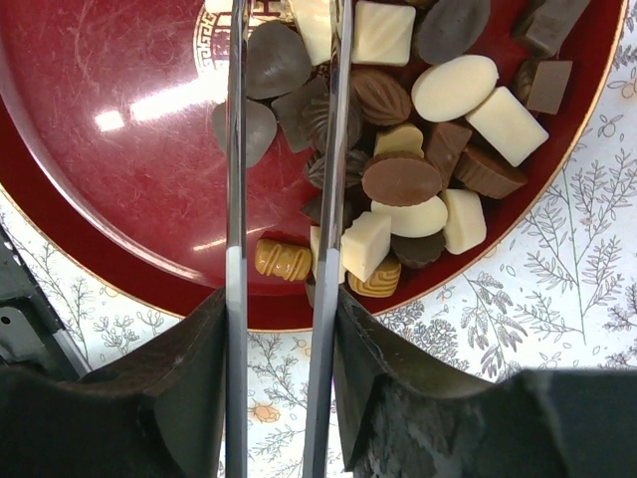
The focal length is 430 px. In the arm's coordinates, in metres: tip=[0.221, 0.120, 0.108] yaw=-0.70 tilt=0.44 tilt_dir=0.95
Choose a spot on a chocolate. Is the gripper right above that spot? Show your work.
Chocolate: pixel (451, 29)
Where the gripper would land: (290, 199)
Gap right in the image: about 0.071 m
Gap up in the image: about 0.085 m
Image right, in the arm's axes = (cos(yaw), sin(yaw)) = (cos(-0.70), sin(-0.70)) = (0.765, -0.644)
Image up, in the arm's axes = (-sin(yaw), cos(yaw)) = (0.644, 0.765)
Move = gap right * image right + gap up * image up = 0.071 * (0.765, -0.644) + 0.085 * (0.644, 0.765) = (0.109, 0.019) m
New position = tip + move = (0.221, 0.120) + (0.109, 0.019) = (0.330, 0.139) m
Length of the move = sqrt(0.109^2 + 0.019^2) = 0.111 m
Lined up (within 0.02 m)? 0.111 >= 0.02, so no
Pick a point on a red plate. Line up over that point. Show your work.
Red plate: pixel (94, 138)
Where the gripper would land: (290, 199)
Gap right in the image: about -0.106 m
Gap up in the image: about 0.034 m
Image right, in the arm's axes = (cos(yaw), sin(yaw)) = (cos(-0.70), sin(-0.70)) = (0.765, -0.644)
Image up, in the arm's axes = (-sin(yaw), cos(yaw)) = (0.644, 0.765)
Move = gap right * image right + gap up * image up = -0.106 * (0.765, -0.644) + 0.034 * (0.644, 0.765) = (-0.059, 0.094) m
New position = tip + move = (0.221, 0.120) + (-0.059, 0.094) = (0.162, 0.214) m
Length of the move = sqrt((-0.059)^2 + 0.094^2) = 0.111 m
Lined up before the move (within 0.02 m)? 0.111 >= 0.02, so no
